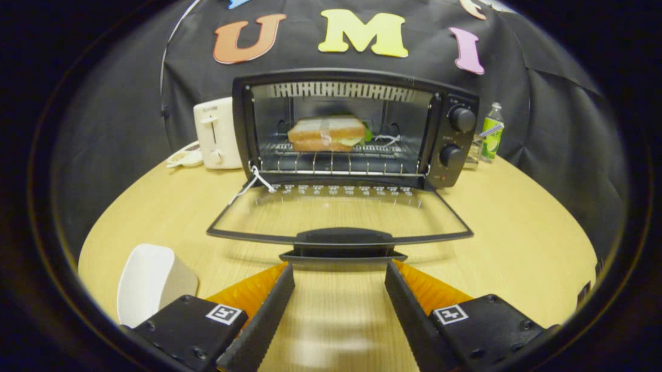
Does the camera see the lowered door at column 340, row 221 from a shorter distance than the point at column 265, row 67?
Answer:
Yes.
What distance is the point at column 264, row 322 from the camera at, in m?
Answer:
The depth of the point at column 264, row 322 is 0.070 m.
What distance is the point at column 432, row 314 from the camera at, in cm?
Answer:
The range from the camera to the point at column 432, row 314 is 5.9 cm.
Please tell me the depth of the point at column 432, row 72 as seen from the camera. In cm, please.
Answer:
The point at column 432, row 72 appears at a camera distance of 55.5 cm.
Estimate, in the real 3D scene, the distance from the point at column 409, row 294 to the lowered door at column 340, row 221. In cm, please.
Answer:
The real-world distance between the point at column 409, row 294 and the lowered door at column 340, row 221 is approximately 15.2 cm.
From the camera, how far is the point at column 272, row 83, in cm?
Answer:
Relative to the camera, the point at column 272, row 83 sits at a depth of 19.7 cm.
